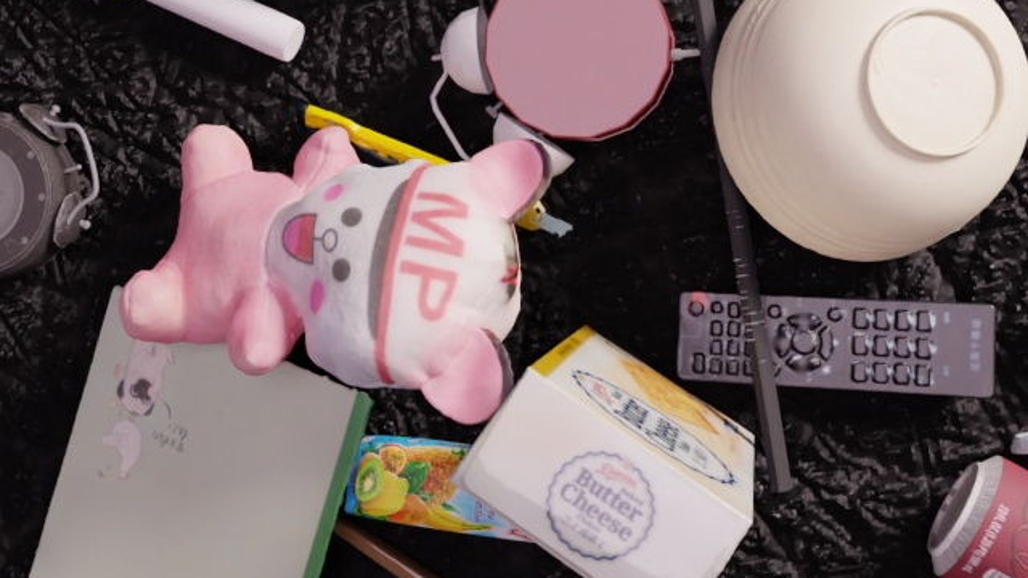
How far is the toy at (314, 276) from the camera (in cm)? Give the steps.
Opposite edges: (122, 290), (508, 369)
Actual size: about 19.3 cm
Apparent size = sqrt((508 - 122)^2 + (369 - 290)^2) = 394 px
Focal length: about 1470 px
Depth = focal length * actual size / apparent size = 1470 * 19.3 / 394 = 72.0 cm
